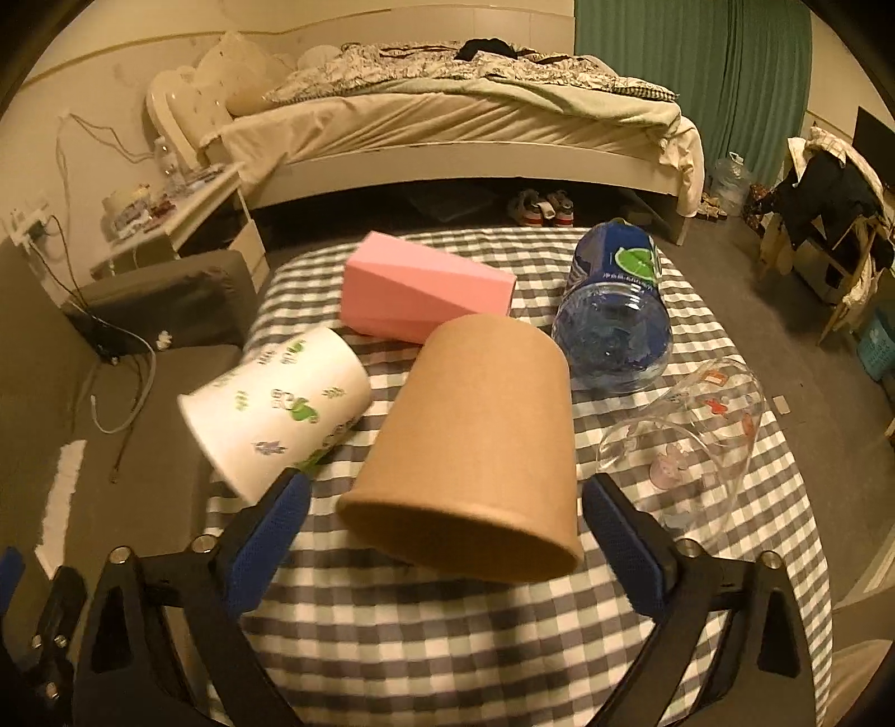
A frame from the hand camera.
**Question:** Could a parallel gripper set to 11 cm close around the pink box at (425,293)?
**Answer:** yes

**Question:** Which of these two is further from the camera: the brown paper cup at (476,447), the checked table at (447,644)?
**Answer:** The farther one is the checked table.

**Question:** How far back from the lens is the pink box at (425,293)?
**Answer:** Roughly 18.0 cm from the viewpoint.

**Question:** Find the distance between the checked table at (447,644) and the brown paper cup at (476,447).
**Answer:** That's roughly 10.2 cm.

